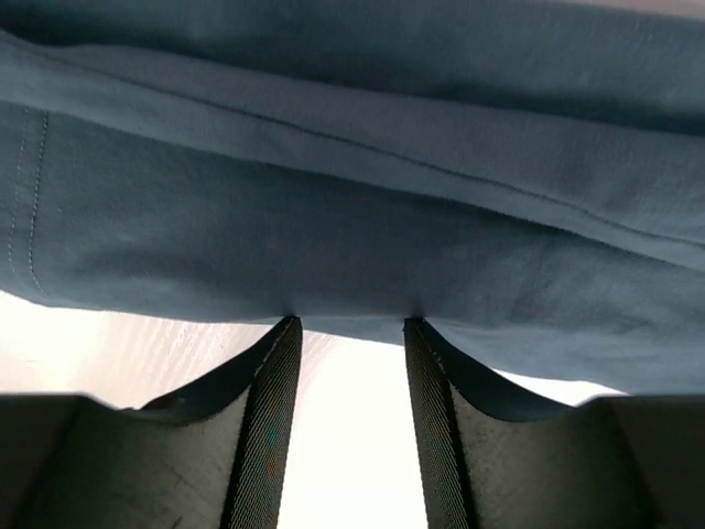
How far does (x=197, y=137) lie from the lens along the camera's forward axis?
107mm

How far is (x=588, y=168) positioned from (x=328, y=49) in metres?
0.07

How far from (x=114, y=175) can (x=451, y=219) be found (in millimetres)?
99

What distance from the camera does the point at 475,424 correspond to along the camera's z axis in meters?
0.06

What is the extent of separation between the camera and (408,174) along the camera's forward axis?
0.11 m

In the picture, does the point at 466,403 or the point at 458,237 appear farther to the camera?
the point at 458,237

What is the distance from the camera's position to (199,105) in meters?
0.10

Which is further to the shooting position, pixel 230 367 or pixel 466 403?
pixel 230 367

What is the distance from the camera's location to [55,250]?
12.9 centimetres

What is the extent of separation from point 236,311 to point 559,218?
0.332ft

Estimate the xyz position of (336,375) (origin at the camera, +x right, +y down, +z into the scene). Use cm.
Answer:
(-0.9, 5.2, 20.6)

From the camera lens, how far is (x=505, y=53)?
0.323ft

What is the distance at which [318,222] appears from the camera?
5.02 inches

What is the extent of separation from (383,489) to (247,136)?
23.2cm

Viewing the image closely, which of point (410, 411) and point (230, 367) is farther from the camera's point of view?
point (410, 411)

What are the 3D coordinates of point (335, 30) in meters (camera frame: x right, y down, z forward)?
(-0.005, -0.055, 0.098)

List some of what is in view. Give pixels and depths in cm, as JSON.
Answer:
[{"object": "blue-grey t-shirt", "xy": [331, 198], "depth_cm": 12.7}]

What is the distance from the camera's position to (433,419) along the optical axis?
3.73 inches
